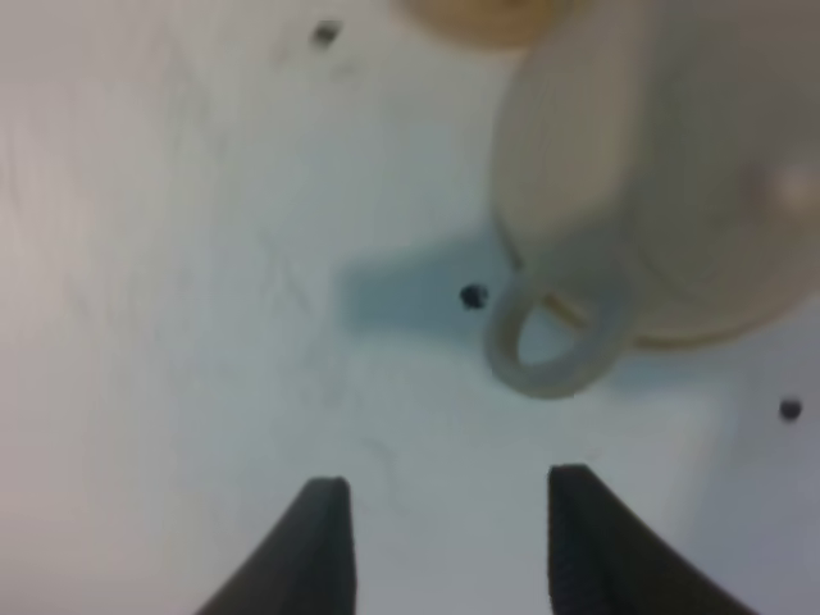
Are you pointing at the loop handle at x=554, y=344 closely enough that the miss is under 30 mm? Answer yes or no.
no
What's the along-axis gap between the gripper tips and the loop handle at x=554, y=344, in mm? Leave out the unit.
109
